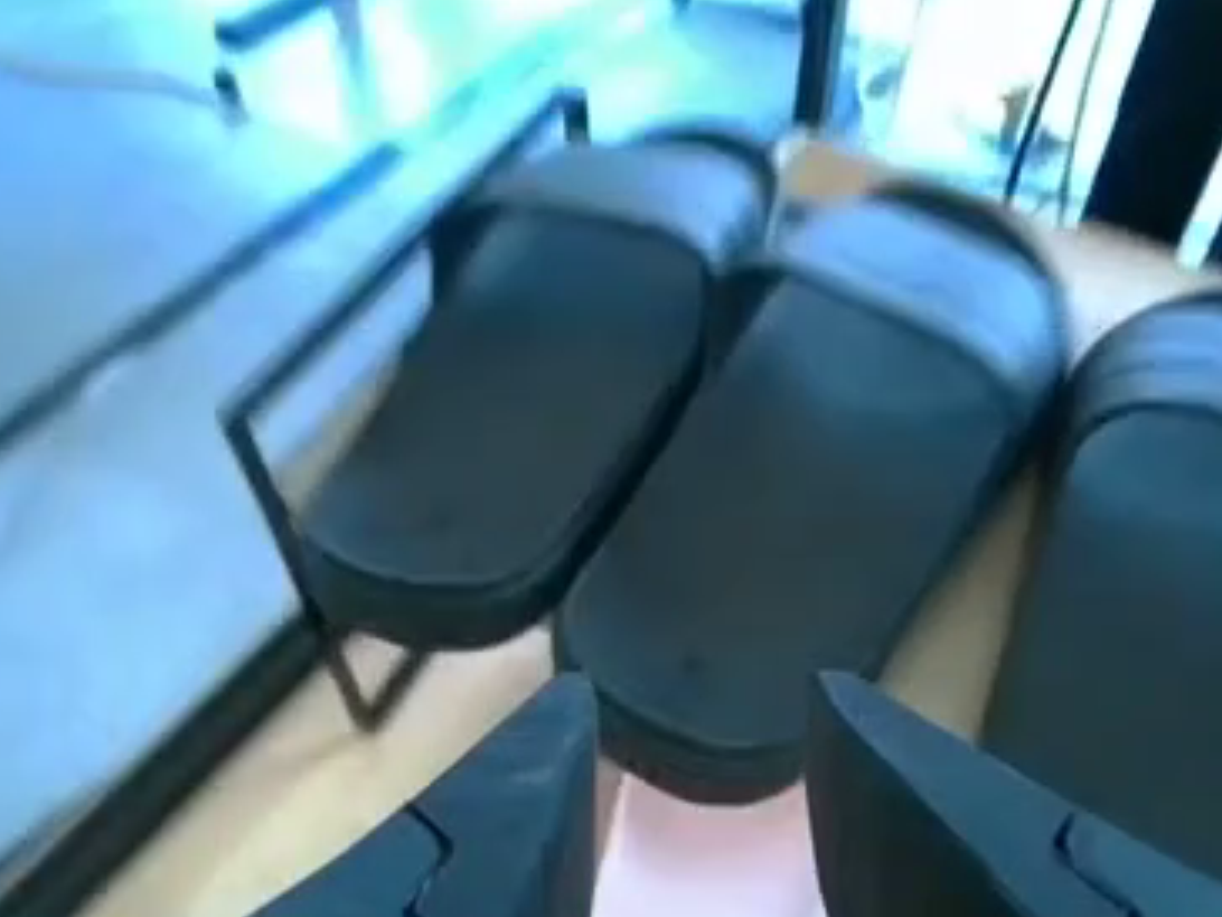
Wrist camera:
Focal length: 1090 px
In this image, the depth of the black slide at pixel (834, 468) is roughly 30 cm.
From the image, the width of the black slide at pixel (834, 468) is estimated at 8 cm.
